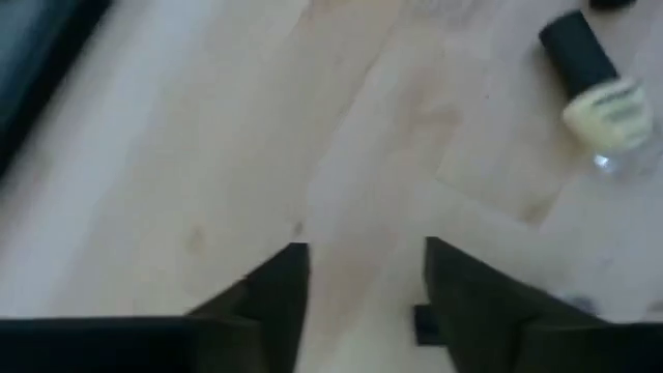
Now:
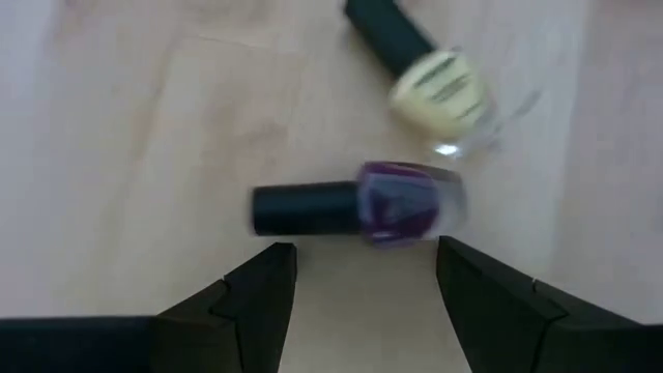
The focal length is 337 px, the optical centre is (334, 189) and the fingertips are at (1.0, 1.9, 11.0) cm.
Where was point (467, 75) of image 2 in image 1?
[643, 105]
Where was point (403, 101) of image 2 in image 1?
[577, 115]
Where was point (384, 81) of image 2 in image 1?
[561, 96]
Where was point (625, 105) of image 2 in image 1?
out of view
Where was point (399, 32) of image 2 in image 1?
[587, 59]
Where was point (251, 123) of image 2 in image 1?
[435, 106]
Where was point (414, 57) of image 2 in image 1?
[598, 80]
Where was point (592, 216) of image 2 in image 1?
out of view
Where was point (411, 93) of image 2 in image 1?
[585, 111]
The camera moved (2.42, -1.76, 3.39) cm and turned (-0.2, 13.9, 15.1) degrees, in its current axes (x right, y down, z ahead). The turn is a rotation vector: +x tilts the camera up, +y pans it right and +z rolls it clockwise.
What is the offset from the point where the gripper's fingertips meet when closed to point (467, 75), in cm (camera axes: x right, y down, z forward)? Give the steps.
In image 1: (643, 105)
Lens distortion: small
Without the rotation = (643, 105) rotated by (0.2, -13.9, -15.1) degrees = (493, 61)
Parallax in x = 493 − 467 = 26 px
Pixels from centre = 493 − 334 = 159 px
Depth = (focal length × move right − pixels from centre × move ahead) / parallax = (337 × 2.42 − 159 × 3.39) / 26 = (815.54 − 539.01) / 26 = 276.53 / 26 = 10.6 cm
Right of the camera = (x − centre x) × depth / focal length = (467 − 334) × 10.6 / 337 = 4.2 cm
Down from the camera = (y − centre y) × depth / focal length = (75 − 189) × 10.6 / 337 = -3.6 cm
Offset = (right, down, depth) − fingertips = (4.2, -3.6, 10.6) − (1.0, 1.9, 11.0) = (3.2, -5.5, -0.4) cm
Between the fingers? no
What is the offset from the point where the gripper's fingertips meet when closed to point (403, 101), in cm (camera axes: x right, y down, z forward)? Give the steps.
In image 1: (577, 115)
Lens distortion: small
Without the rotation = (577, 115) rotated by (0.2, -13.9, -15.1) degrees = (447, 79)
Parallax in x = 447 − 403 = 44 px
Pixels from centre = 447 − 334 = 113 px
Depth = (focal length × move right − pixels from centre × move ahead) / parallax = (337 × 2.42 − 113 × 3.39) / 44 = (815.54 − 383.07) / 44 = 432.47 / 44 = 9.8 cm
Right of the camera = (x − centre x) × depth / focal length = (403 − 334) × 9.8 / 337 = 2.0 cm
Down from the camera = (y − centre y) × depth / focal length = (101 − 189) × 9.8 / 337 = -2.6 cm
Offset = (right, down, depth) − fingertips = (2.0, -2.6, 9.8) − (1.0, 1.9, 11.0) = (1.0, -4.5, -1.2) cm
Between the fingers? no
